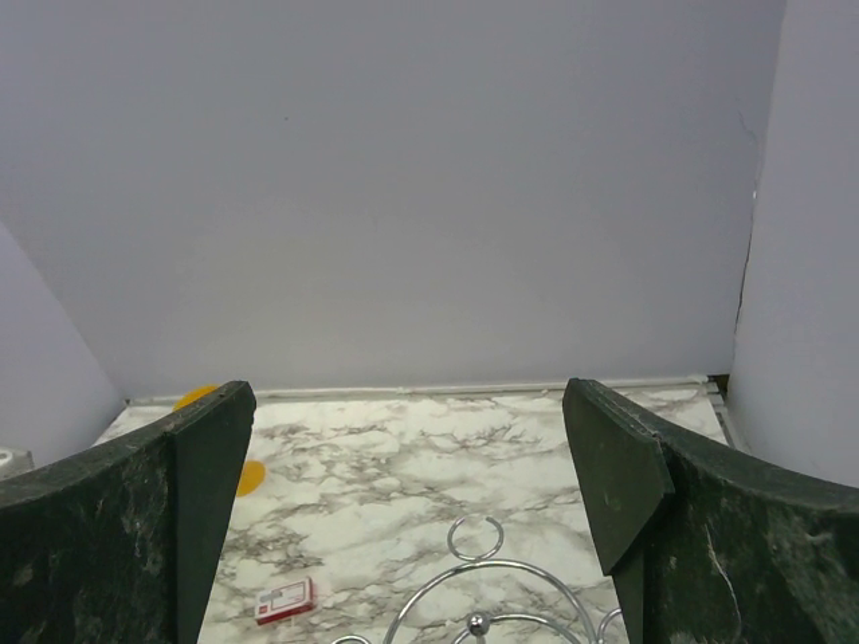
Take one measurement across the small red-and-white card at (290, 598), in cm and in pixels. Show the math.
True size ≈ 7.4 cm
Edges: (255, 609), (313, 592)
Size in the image = √((313 - 255)² + (609 - 592)²) = 60 px
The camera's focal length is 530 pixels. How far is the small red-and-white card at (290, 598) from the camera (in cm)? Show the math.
Distance = focal length × true size / size in the image = 530 × 7.4 / 60 = 65.4 cm
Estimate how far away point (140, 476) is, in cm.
8.9
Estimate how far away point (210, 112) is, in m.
0.75
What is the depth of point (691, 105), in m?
0.66
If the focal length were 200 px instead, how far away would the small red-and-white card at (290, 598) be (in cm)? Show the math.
Distance = focal length × true size / size in the image = 200 × 7.4 / 60 = 24.7 cm
